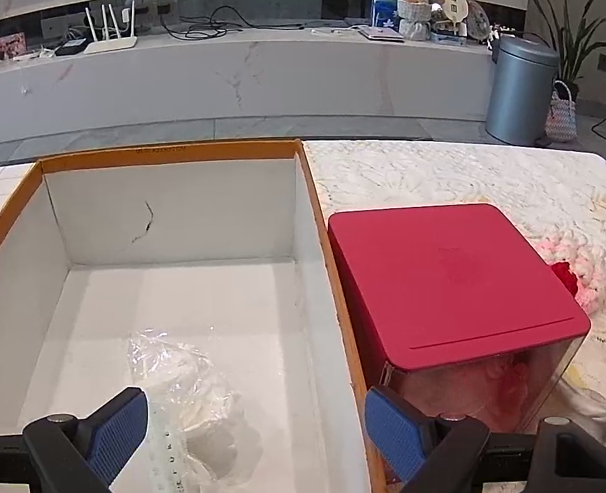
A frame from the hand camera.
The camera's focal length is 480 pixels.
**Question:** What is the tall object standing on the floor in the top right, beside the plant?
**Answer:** It is a blue-grey cylindrical bin.

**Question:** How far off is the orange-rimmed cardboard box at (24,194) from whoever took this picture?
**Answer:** ~31.0 centimetres.

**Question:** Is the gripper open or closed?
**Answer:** It is open.

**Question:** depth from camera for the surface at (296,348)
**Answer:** ~33.4 centimetres.

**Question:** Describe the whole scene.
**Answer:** An open white box with an orange-brown rim sits on a pale textured surface, with some clear plastic inside it. Next to it is a container with a red lid and see-through sides. Behind them is a long, pale curved counter with cables, a white device with antennas and other small items on top.

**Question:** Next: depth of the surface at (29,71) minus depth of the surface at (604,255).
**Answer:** ~111.8 centimetres.

